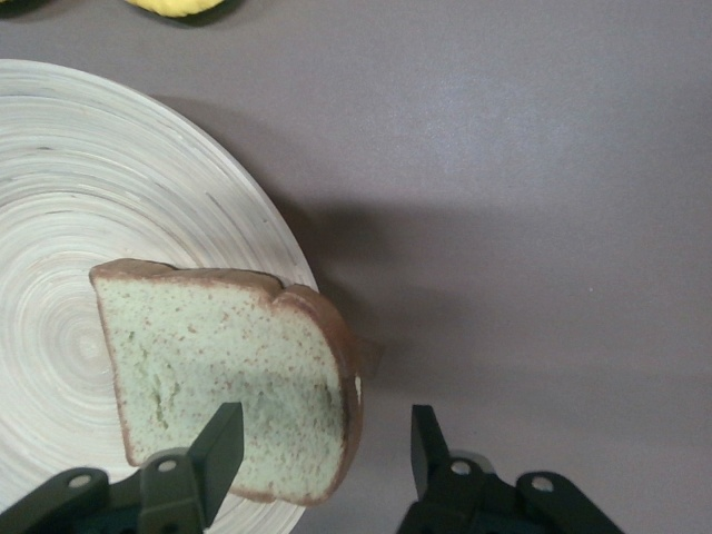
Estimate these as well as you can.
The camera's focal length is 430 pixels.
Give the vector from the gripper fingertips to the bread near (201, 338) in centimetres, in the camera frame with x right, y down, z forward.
(-6.2, -2.7, 3.6)
